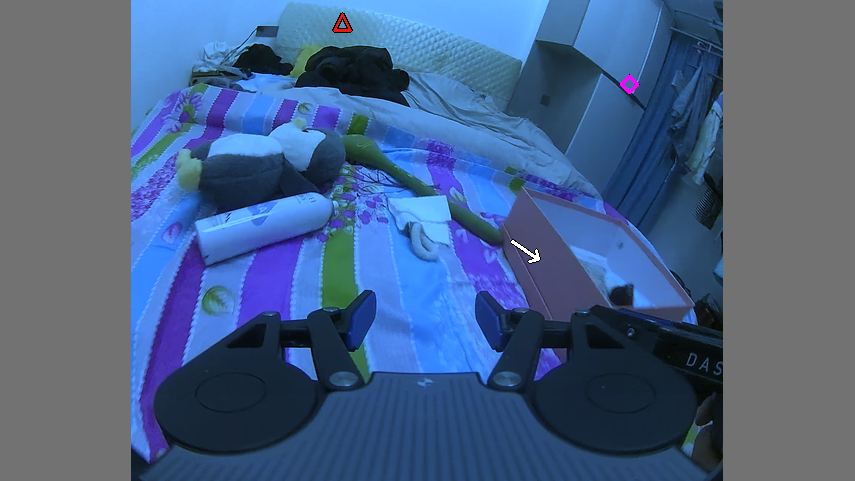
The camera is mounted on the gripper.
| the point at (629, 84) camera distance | 153.4 centimetres. |
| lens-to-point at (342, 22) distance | 139.8 centimetres. |
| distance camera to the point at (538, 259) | 40.7 centimetres. |
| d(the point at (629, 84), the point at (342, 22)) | 221.8 centimetres. |
